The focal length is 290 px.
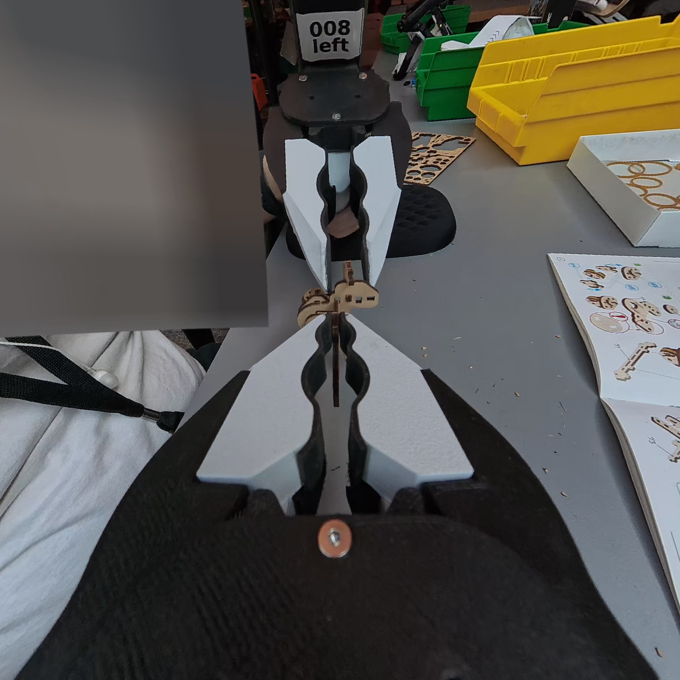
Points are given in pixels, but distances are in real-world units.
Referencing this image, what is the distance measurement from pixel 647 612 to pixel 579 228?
0.303 m

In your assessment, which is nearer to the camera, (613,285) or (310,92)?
(310,92)

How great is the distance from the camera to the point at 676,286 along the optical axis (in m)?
0.220

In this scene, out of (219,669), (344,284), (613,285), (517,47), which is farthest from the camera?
(517,47)

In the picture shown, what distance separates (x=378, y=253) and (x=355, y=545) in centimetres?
14.1

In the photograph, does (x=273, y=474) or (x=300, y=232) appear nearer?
(x=273, y=474)

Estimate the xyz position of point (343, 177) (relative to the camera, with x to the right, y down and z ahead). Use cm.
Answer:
(0.2, -12.1, 21.3)

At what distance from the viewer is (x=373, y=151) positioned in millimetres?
178

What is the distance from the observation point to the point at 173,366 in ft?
0.995

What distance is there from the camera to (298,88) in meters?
0.189

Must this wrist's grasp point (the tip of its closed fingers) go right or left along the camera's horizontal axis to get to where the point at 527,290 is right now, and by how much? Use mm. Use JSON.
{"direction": "right", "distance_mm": 161}

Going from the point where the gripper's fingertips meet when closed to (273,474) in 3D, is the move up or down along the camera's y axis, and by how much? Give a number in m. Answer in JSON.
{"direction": "down", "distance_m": 0.044}

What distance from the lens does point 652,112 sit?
1.116 ft

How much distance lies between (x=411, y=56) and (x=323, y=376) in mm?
1064

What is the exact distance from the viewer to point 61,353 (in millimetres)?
197

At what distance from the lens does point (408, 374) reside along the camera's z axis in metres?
0.094

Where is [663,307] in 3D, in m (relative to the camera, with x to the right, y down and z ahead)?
(0.234, -0.024, 0.206)

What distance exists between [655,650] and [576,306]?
0.617ft

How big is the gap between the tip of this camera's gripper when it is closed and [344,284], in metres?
0.017

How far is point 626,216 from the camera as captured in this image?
27.0cm

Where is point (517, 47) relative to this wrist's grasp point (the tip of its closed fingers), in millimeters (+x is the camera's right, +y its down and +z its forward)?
(269, -429, 278)

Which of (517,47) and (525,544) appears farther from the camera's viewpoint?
(517,47)

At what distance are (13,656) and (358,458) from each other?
0.287 m

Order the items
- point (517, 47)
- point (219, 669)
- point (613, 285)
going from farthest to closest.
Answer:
point (517, 47) → point (613, 285) → point (219, 669)

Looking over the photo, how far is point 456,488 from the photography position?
62 mm

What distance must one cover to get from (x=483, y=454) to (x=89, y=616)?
7.9cm

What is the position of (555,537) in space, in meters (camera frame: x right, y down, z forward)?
(0.041, 0.037, 0.054)
